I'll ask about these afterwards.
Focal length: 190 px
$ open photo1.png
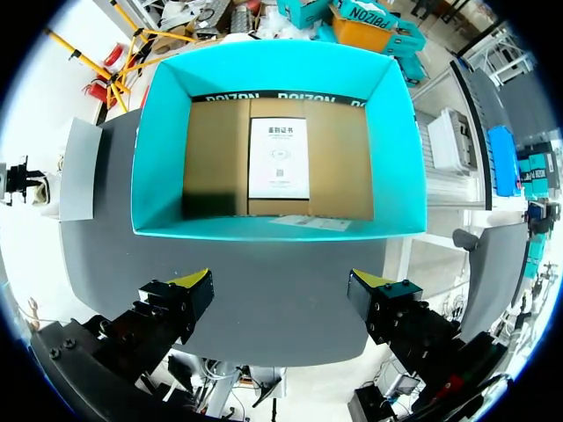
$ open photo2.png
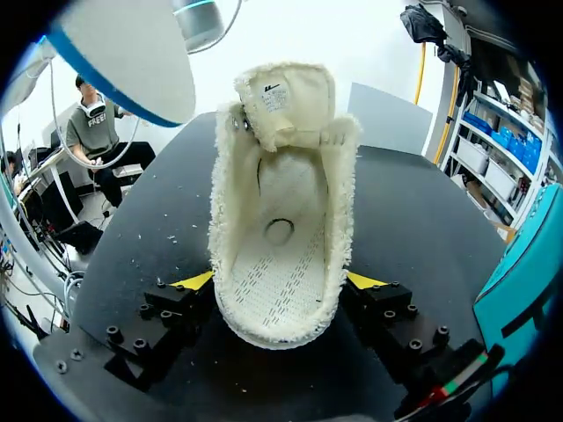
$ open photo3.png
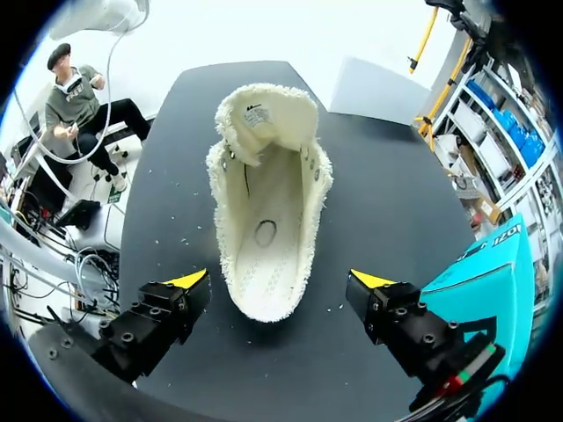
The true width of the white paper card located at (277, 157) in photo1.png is 11.2 cm.
